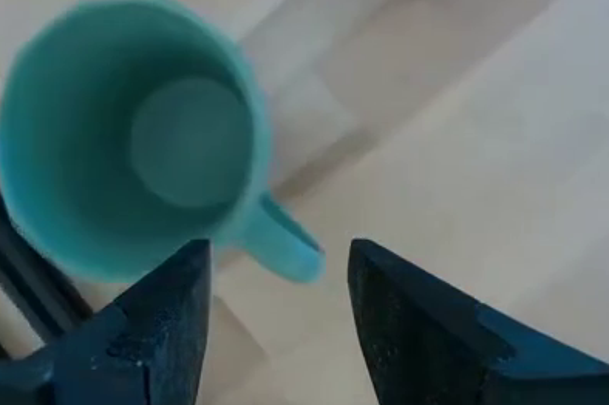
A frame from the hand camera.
If the green mug seen at (132, 133) and the handle seen at (283, 235) were swept rightward together in the camera's view, which of the handle seen at (283, 235) or the green mug seen at (132, 133) would be at the back, liable to be bumped from behind? -> The green mug
Hauling the handle seen at (283, 235) over to the green mug seen at (132, 133), which side of the handle seen at (283, 235) is the leading side, right or left? -> Left
If a sonar at the camera pinged, whose echo would come back last, the green mug seen at (132, 133) or the handle seen at (283, 235)? -> The green mug
